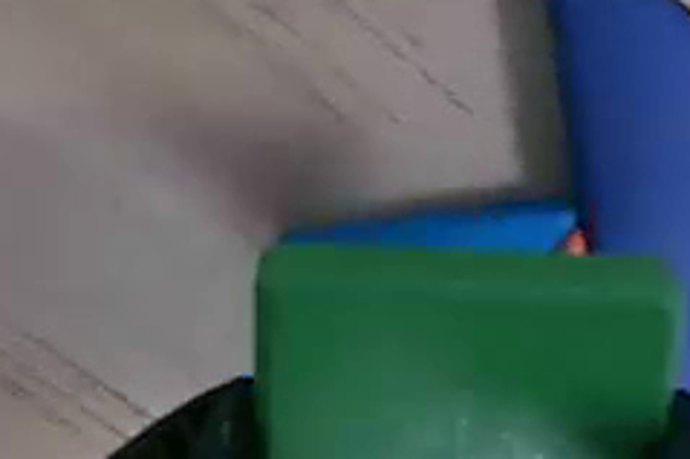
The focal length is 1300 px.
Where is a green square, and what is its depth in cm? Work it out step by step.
Location: (460, 405)
Edges: (264, 432), (650, 447)
Span in pixels = √((650 - 264)² + (447 - 432)²) = 386 px
Actual span ≈ 3.6 cm
Distance = focal length · actual span / span in pixels = 1300 · 3.6 / 386 = 12.1 cm
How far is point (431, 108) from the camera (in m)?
0.146
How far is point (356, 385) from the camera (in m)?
0.118
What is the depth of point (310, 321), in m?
0.116
